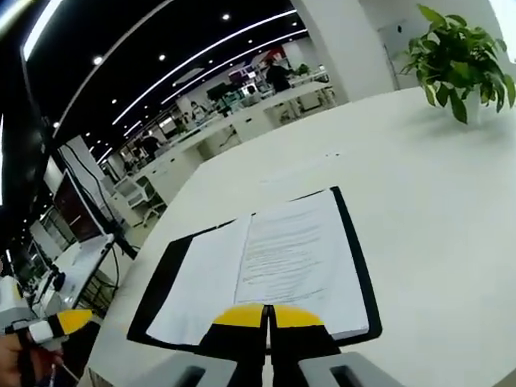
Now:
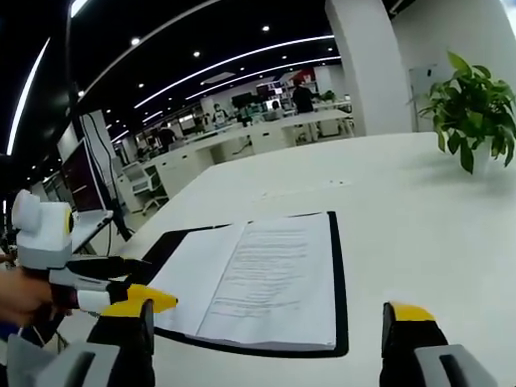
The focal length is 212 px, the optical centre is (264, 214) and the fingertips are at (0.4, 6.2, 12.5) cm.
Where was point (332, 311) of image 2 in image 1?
[358, 292]
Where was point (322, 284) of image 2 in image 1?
[342, 265]
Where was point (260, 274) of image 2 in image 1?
[277, 267]
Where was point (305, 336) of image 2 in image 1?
[336, 327]
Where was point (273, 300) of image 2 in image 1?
[296, 293]
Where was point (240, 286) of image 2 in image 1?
[259, 284]
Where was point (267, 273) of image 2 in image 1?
[284, 265]
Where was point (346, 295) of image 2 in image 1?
[368, 272]
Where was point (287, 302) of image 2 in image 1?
[311, 292]
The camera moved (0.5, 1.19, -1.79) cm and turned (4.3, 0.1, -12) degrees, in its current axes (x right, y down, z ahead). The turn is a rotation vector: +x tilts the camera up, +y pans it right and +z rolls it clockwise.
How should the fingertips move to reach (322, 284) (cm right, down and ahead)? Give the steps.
Same point in image 1: (342, 265)
Lens distortion: small
Without the rotation = (342, 265) rotated by (-4.3, -0.1, 12) degrees = (329, 298)
Shift in y = 298 - 284 = 14 px
Pixels from centre = 298 - 214 = 84 px
Depth = (focal length * move down - pixels from centre * move ahead) / shift = (212 * 1.19 - 84 * (-1.79)) / 14 = (252.28 - (-150.36)) / 14 = 402.64 / 14 = 28.8 cm
Right of the camera ~ 8.4 cm
Down from the camera ~ 10.1 cm
From the fingertips = (right, down, depth) - fingertips = (8.4, 10.1, 28.8) - (0.4, 6.2, 12.5) = (8.0, 3.9, 16.3) cm
Between the fingers? no
